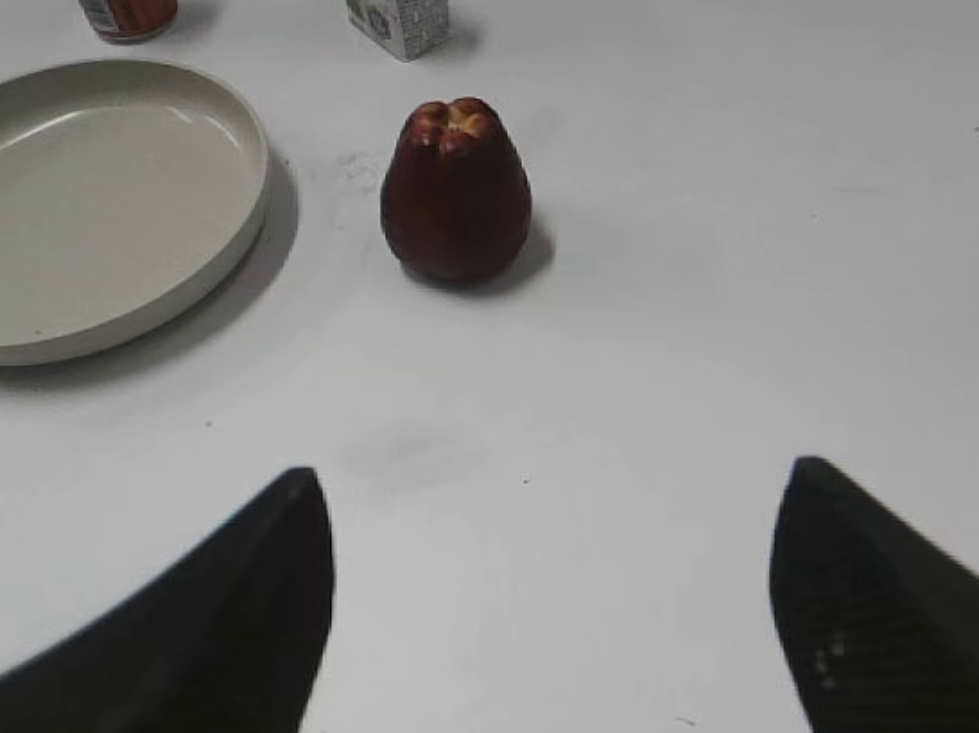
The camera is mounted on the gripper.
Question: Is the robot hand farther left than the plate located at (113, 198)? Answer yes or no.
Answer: No

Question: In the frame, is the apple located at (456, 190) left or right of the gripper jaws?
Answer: left

